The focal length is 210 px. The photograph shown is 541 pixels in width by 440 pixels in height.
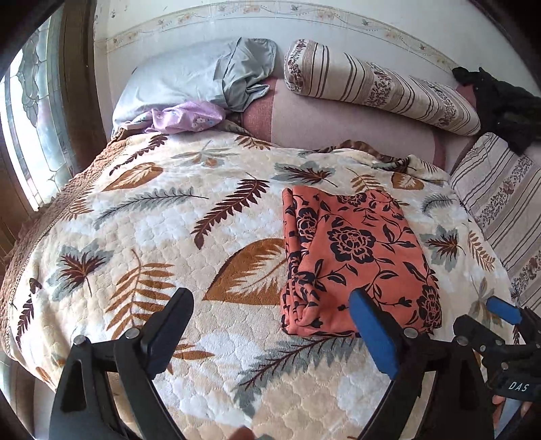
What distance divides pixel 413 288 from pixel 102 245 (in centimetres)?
49.9

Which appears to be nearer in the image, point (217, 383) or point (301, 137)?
point (217, 383)

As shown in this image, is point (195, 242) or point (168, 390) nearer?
point (168, 390)

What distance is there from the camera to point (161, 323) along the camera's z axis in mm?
74

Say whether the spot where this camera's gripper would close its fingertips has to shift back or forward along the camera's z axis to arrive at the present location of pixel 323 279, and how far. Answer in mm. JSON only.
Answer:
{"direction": "forward", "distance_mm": 100}

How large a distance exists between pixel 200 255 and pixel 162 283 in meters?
0.07

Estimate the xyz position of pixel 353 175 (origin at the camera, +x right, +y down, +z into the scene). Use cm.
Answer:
(22.7, -15.5, 51.4)

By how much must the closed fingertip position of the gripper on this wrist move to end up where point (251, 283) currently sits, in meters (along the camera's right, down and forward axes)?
(-0.024, 0.033, 0.140)

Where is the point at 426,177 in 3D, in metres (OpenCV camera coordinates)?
(0.562, -0.198, 0.565)

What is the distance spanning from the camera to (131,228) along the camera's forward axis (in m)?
0.32

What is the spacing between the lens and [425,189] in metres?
0.53

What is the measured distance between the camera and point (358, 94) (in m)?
0.47

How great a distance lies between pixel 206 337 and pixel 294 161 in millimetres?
473

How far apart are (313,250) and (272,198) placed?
0.611 feet

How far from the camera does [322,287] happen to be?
0.730ft

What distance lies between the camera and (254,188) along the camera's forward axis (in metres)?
0.43

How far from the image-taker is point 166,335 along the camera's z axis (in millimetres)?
73

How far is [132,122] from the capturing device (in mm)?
536

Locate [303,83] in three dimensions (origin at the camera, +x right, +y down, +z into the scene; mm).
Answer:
(98, -428, 476)

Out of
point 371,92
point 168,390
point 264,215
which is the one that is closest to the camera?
point 168,390

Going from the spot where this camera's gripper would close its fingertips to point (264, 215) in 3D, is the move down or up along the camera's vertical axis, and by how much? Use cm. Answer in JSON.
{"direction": "up", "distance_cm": 6.7}

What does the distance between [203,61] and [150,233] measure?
674 mm

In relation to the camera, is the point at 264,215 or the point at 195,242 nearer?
the point at 195,242

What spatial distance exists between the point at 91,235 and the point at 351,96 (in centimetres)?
75.0

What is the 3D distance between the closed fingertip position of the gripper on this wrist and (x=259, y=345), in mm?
122

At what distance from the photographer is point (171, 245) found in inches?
12.00

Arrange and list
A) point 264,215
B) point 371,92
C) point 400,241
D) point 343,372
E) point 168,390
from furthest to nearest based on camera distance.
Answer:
point 371,92
point 264,215
point 400,241
point 343,372
point 168,390
